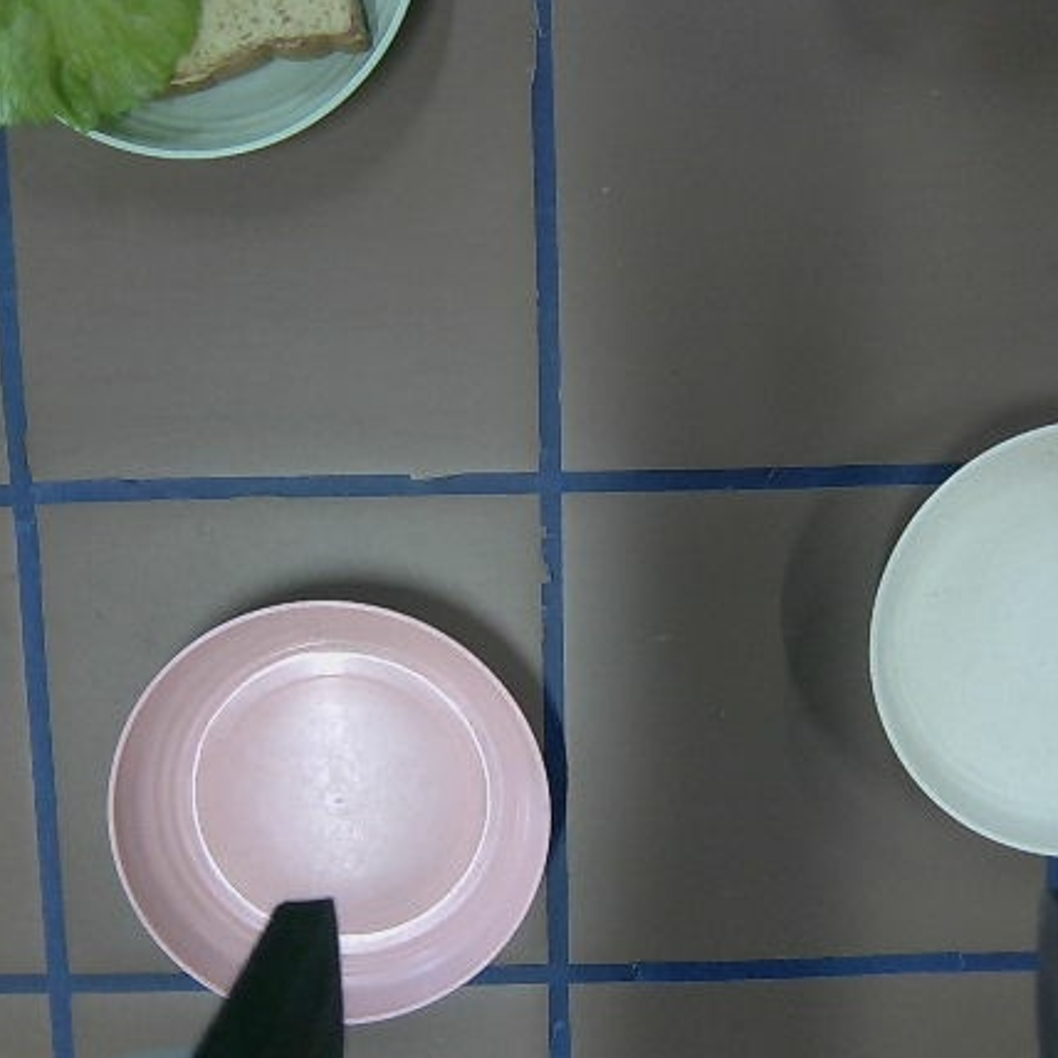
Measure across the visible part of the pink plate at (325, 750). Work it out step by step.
Real size ≈ 20.5 cm
Opposite edges: (114, 758), (546, 856)
Size in pixels = √((546 - 114)² + (856 - 758)²) = 443 px
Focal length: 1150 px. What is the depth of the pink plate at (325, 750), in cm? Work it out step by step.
Depth = focal length · real size / size in pixels = 1150 · 20.5 / 443 = 53.2 cm
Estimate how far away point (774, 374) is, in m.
0.53
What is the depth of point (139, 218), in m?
0.51
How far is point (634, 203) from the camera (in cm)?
51.6
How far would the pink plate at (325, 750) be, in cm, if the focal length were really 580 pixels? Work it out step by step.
Depth = focal length · real size / size in pixels = 580 · 20.5 / 443 = 26.8 cm
